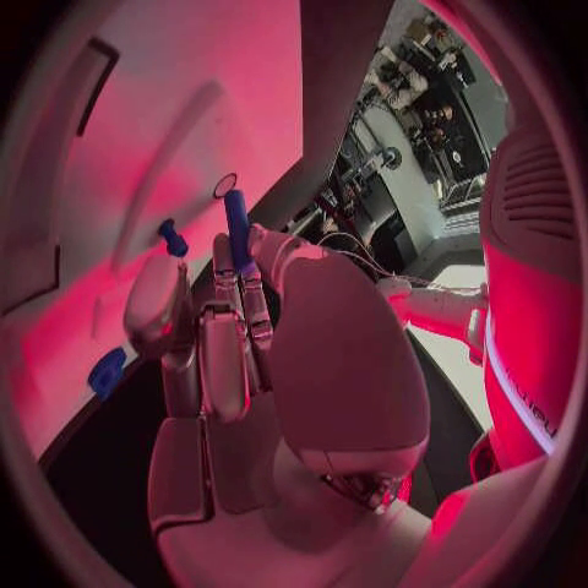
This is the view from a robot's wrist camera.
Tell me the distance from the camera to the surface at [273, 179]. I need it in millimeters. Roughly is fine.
About 192 millimetres.
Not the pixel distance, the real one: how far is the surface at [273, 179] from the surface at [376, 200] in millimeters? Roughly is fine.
About 1327 millimetres.
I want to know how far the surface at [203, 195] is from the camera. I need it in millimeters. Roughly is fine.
About 103 millimetres.
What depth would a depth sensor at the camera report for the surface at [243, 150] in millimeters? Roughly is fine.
About 102 millimetres.
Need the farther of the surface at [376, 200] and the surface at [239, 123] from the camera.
The surface at [376, 200].
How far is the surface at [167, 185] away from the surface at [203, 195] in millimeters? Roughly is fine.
About 38 millimetres.
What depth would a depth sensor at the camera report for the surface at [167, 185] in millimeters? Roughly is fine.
About 67 millimetres.
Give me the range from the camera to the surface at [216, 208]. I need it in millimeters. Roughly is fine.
About 133 millimetres.
